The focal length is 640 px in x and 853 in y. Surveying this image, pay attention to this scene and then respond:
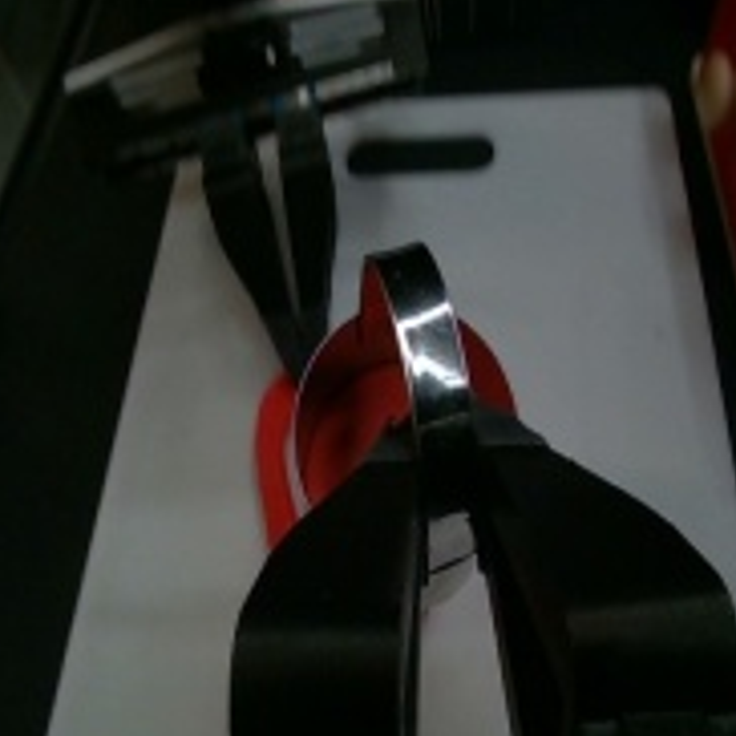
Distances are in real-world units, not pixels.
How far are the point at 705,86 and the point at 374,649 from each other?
29.9cm

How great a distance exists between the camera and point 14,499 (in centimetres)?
29.5

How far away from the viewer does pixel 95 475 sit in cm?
29.3

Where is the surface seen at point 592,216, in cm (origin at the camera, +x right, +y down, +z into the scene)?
(11.1, -5.6, 30.5)

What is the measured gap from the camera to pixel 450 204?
321 millimetres

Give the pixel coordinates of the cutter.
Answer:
(414, 305)

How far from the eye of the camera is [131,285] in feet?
1.09

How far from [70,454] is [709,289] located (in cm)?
30.0

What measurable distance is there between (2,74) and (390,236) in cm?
27.9

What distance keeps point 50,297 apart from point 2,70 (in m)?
0.16

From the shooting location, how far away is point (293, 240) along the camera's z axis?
0.26m

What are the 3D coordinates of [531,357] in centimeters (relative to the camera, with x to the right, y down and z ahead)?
(7.4, -0.3, 28.1)

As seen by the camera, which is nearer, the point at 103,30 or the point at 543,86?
the point at 543,86

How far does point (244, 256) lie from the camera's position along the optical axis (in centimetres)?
25.9

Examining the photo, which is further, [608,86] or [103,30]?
[103,30]

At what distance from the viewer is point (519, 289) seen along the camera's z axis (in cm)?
29.5

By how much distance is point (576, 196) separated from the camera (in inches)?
12.26
